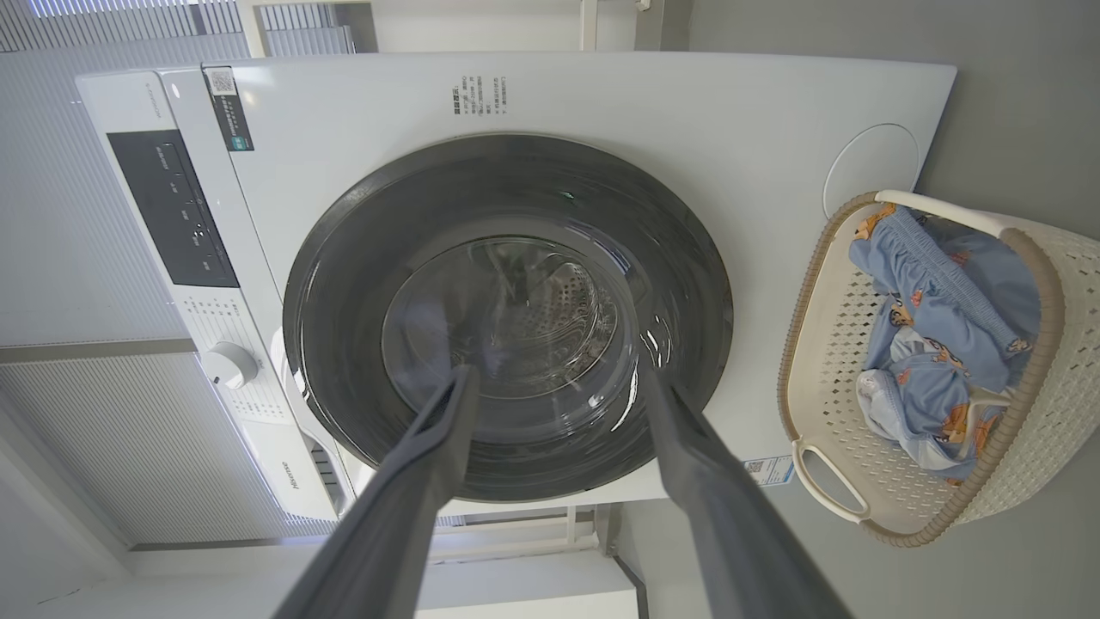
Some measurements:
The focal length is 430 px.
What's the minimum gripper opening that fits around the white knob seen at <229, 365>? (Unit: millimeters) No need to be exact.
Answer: 52 mm.
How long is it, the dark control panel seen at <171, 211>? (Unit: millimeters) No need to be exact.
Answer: 143 mm.
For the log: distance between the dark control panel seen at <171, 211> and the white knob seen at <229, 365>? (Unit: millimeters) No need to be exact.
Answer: 167 mm.
